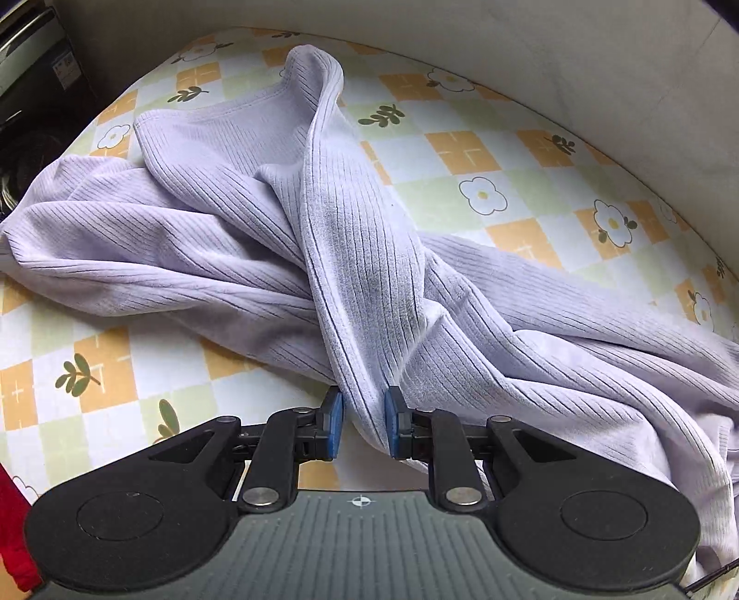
> camera to the spot at pixel 161,411 distance pls
Report lengths in centimeters.
18.4 cm.
> The spot at pixel 196,353 and the spot at pixel 169,166: distance? Report lengths in centimeters.
12.8 cm.
> Identify the one closer to the camera: the spot at pixel 196,353 or the spot at pixel 423,45.
The spot at pixel 196,353.
> Checking: how far is the spot at pixel 602,75 from my camera right now? Report lengths in centimeters.
24.7 cm.
> What is the depth value of the spot at pixel 169,166? Report lengths in centimeters.
19.6 cm.
> depth of the spot at pixel 628,103
Report lengths in centimeters.
25.6 cm.
> If I'm looking through this camera, how far away is the spot at pixel 535,90? Report lengths in centimeters.
32.1 cm.
